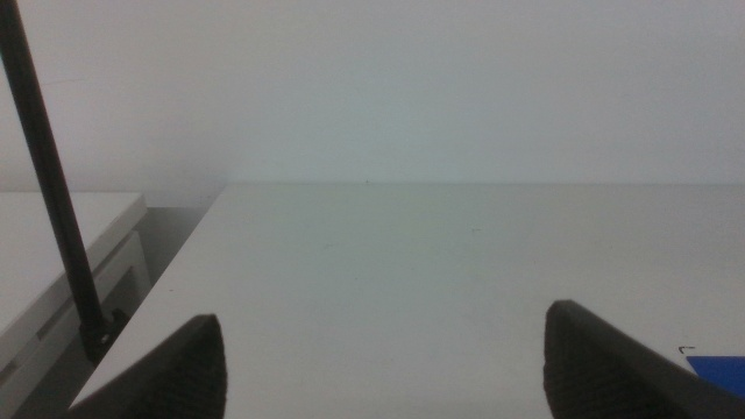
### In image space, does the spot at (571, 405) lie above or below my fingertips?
below

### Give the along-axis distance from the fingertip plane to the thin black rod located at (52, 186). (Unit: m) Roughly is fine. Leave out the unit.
0.30

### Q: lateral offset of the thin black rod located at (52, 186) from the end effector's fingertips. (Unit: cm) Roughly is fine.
left: 25

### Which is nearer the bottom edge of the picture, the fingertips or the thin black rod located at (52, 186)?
the fingertips

